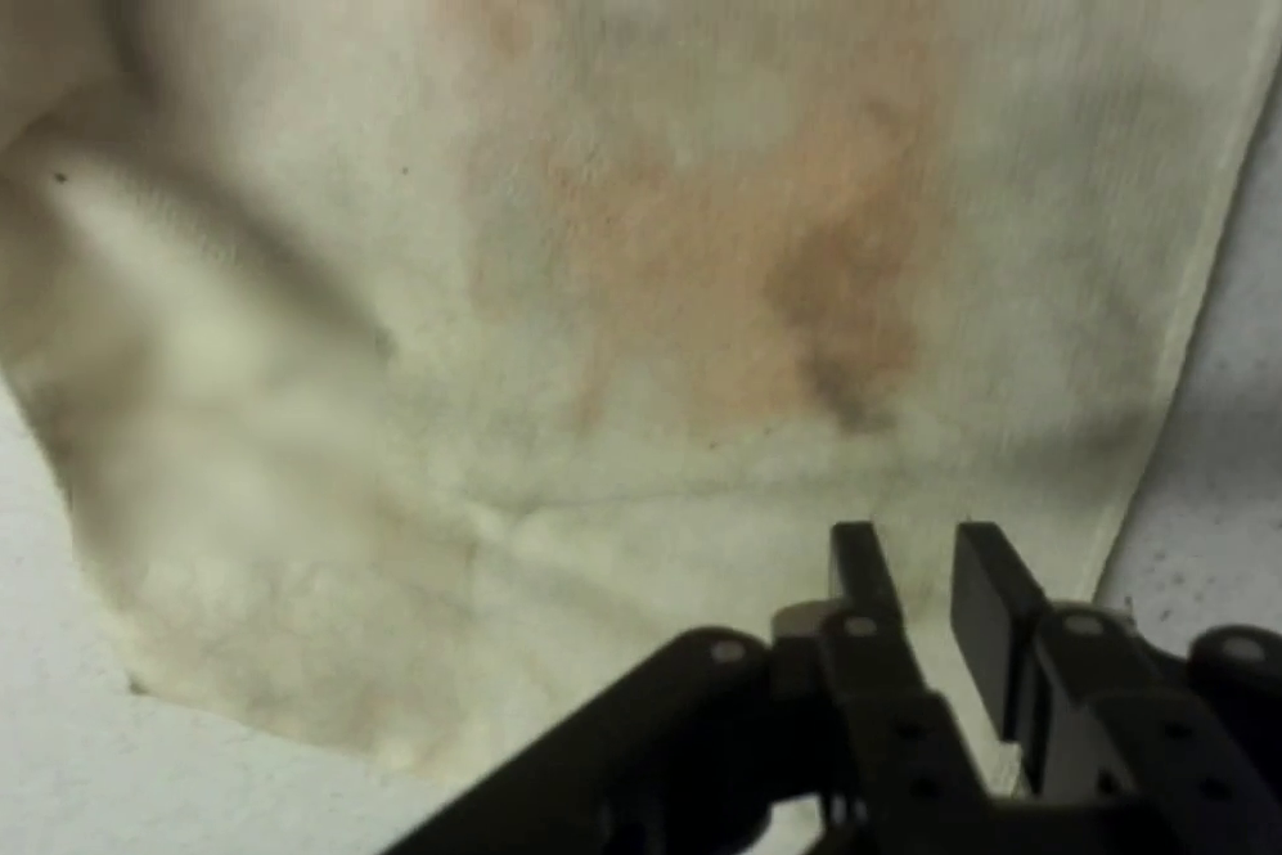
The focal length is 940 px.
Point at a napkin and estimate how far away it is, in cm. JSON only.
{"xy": [683, 296], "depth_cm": 21.4}
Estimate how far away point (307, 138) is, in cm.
21.7
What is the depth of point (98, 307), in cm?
25.4
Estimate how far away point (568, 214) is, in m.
0.211
